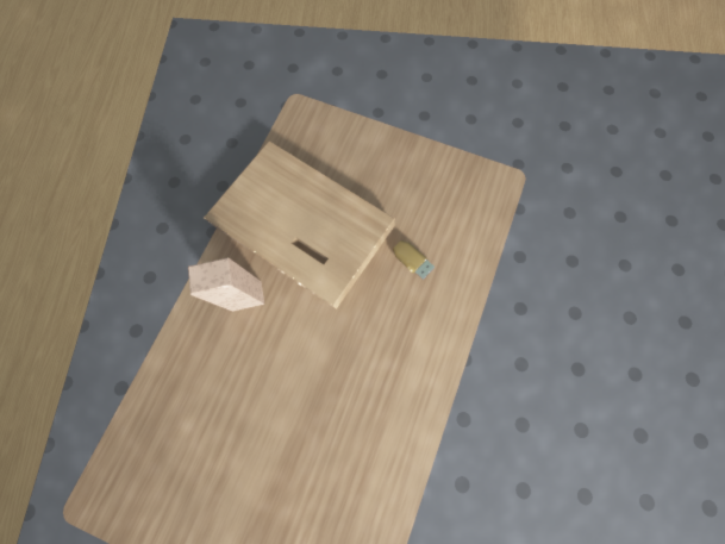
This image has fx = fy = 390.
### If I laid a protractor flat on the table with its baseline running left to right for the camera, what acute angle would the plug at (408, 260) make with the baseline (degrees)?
About 45 deg.

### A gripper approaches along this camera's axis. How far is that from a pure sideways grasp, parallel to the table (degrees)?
About 76 deg.

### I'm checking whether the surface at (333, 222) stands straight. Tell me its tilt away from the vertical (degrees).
About 90 deg.

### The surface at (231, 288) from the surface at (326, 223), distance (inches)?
About 4 in.

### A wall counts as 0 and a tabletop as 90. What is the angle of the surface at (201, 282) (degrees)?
About 90 deg.

